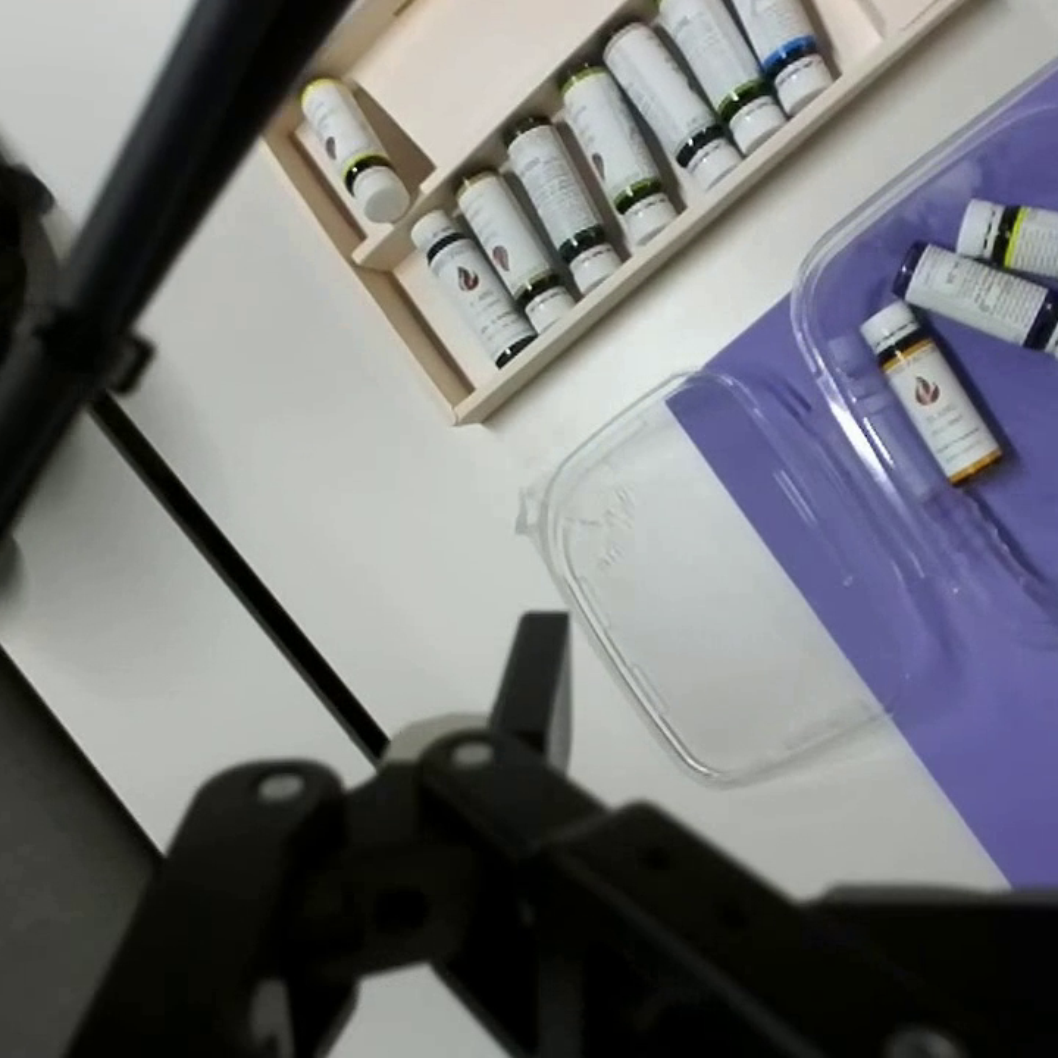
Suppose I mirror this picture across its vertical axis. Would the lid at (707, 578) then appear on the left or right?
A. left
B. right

A

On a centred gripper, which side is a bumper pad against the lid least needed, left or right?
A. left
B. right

A

